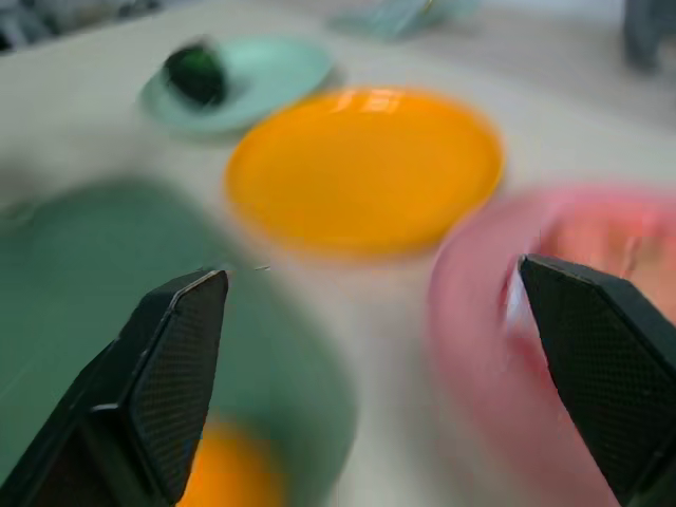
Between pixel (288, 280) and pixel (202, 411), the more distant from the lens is pixel (288, 280).
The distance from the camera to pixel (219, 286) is 94 mm.
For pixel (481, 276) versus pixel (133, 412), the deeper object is pixel (481, 276).
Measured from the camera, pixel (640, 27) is 395 mm away.
